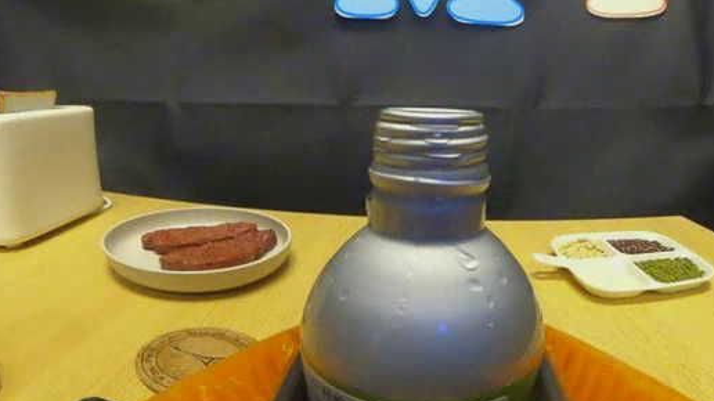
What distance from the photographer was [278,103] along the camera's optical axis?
718 millimetres

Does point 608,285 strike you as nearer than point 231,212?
Yes

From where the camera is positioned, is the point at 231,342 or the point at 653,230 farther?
the point at 653,230

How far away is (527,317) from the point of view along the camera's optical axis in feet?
0.328

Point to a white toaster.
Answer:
(22, 173)

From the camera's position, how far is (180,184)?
2.481 ft

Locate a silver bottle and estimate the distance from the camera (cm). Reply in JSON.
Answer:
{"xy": [421, 325], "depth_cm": 9.2}

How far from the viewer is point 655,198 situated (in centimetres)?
66.8

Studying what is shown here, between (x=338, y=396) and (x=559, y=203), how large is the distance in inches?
28.11

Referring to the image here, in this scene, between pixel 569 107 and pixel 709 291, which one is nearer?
pixel 709 291

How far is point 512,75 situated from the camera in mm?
687

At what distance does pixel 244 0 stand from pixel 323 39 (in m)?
0.165

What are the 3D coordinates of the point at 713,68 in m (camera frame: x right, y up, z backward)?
(0.642, 0.260, -0.602)

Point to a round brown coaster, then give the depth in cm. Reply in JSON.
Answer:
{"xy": [193, 356], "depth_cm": 25.3}

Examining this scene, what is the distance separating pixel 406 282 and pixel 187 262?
0.316m

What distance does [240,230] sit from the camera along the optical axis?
438 mm

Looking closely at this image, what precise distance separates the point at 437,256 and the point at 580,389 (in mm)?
56

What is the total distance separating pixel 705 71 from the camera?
0.610 metres

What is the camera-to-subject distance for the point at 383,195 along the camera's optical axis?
100mm

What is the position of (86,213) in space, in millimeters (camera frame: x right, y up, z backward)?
(-364, -31, -532)
